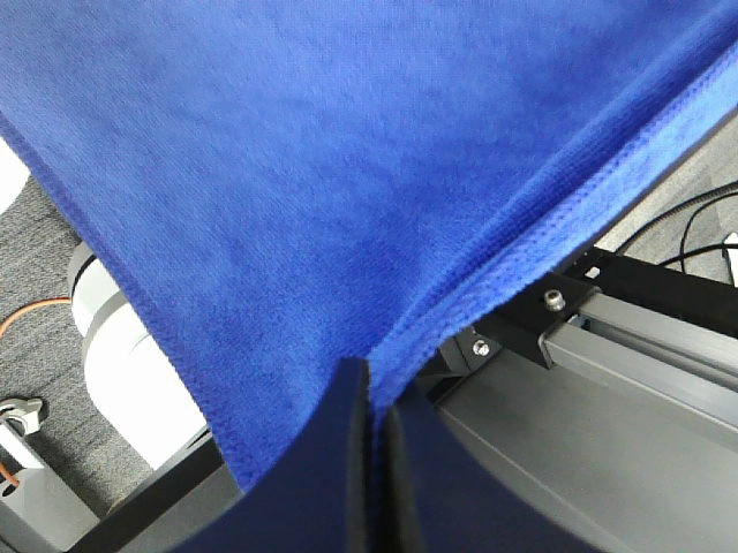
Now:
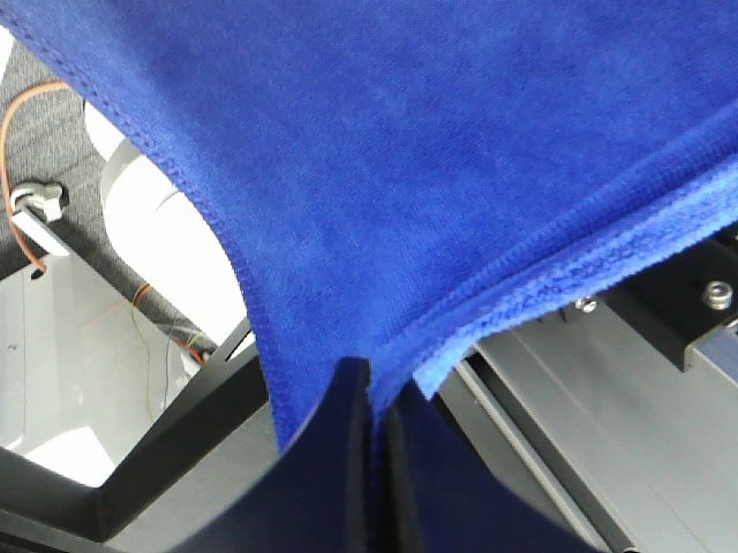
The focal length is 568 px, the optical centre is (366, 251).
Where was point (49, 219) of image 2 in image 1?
[27, 432]
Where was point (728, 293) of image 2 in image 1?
[558, 295]
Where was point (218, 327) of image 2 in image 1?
hidden
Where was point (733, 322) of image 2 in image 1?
[571, 318]
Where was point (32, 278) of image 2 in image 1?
[4, 494]
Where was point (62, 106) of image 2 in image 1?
[51, 322]
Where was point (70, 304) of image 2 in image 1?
[41, 517]
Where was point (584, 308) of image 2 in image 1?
[478, 351]
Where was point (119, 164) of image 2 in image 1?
[100, 317]
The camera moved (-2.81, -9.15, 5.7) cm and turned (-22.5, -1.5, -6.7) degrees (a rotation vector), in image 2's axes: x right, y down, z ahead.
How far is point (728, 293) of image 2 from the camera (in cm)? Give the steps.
Match in image 1: (558, 295)
Lens distortion: small
Corrected for the turn = (558, 295) rotated by (22.5, 1.5, 6.7) degrees = (590, 91)
Parallax in y = 91 − 293 = -202 px
Pixels from centre = 91 − 251 = -160 px
Depth = (focal length × move down − pixels from centre × move ahead) ÷ parallax = (568 × (-9.15) − (-160) × 5.7) ÷ (-202) = (-5197.2 − (-912)) ÷ (-202) = -4285.2 ÷ (-202) = 21.2 cm
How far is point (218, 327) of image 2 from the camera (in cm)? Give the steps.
Match in image 1: hidden, so can't triangulate
Depth by eye ≈ 48.1 cm
